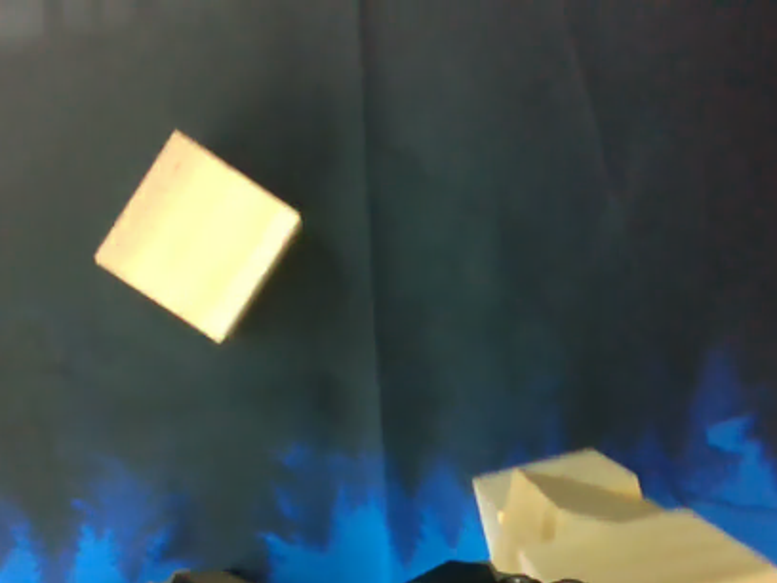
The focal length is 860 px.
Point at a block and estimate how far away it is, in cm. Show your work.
Position in the image: (193, 248)
Endpoints: (134, 195), (263, 280)
Size in the image = sqrt((263 - 134)^2 + (280 - 195)^2) = 154 px
Actual size ≈ 6.1 cm
Distance from the camera = focal length * actual size / size in the image = 860 * 6.1 / 154 = 34.1 cm
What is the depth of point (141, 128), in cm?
39.4
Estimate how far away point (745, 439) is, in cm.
42.1
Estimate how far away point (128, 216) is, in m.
0.341
